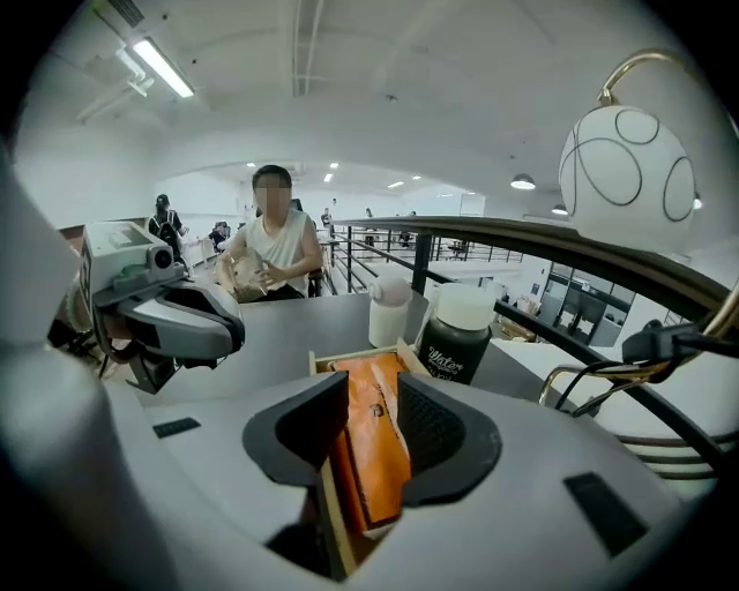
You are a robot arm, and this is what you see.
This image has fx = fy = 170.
Does the camera see pixel (484, 186) from a shorter distance than pixel (491, 270)? yes
Can you tell me which is farther away, pixel (211, 342) or pixel (450, 177)? Pixel (450, 177) lies farther out.
Work out how far pixel (389, 396) is from the camera's viewpoint. Maybe 0.155 m.
Which object has the greater depth, pixel (389, 372) or pixel (236, 314)? I think pixel (389, 372).
